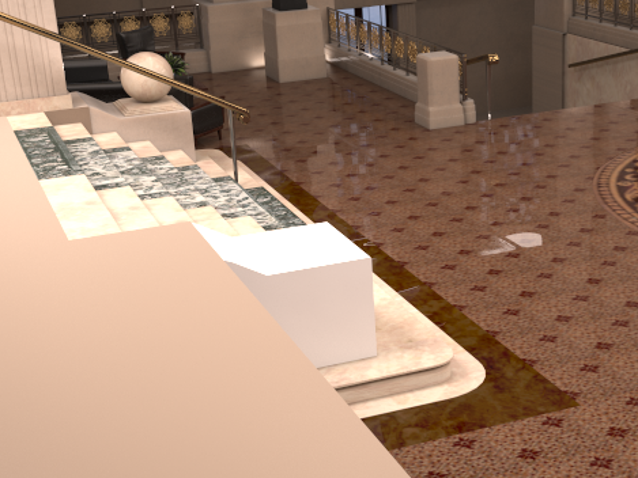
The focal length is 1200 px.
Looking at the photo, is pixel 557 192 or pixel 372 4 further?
pixel 372 4

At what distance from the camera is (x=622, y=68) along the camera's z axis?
18254 mm

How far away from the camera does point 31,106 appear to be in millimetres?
11249

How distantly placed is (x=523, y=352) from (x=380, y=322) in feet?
3.23

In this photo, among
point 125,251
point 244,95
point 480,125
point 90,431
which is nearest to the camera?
point 90,431

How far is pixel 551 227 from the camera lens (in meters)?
10.2

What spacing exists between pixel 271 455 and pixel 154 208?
15.0 ft

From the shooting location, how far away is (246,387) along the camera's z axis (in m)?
5.33

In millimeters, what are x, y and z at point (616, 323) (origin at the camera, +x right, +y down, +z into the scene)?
(2059, 586, 8145)

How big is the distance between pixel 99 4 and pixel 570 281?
1687cm

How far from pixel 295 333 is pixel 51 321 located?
5.37ft

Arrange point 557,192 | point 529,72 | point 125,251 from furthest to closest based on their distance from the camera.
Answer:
point 529,72 → point 557,192 → point 125,251

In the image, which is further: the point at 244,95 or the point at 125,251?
the point at 244,95

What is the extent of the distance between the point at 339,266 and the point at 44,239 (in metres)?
1.86

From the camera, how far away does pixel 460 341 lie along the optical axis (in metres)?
8.05

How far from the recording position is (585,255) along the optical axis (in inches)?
374

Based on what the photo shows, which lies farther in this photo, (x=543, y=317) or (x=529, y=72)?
(x=529, y=72)

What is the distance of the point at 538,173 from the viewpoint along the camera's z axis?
11.9m

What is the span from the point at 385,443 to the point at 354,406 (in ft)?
1.69

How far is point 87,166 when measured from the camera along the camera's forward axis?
983 centimetres

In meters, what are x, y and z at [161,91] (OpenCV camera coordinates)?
(-1.51, -1.41, 11.80)

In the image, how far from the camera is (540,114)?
14.3 m

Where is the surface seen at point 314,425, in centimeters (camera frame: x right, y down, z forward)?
(-2, 77, 493)
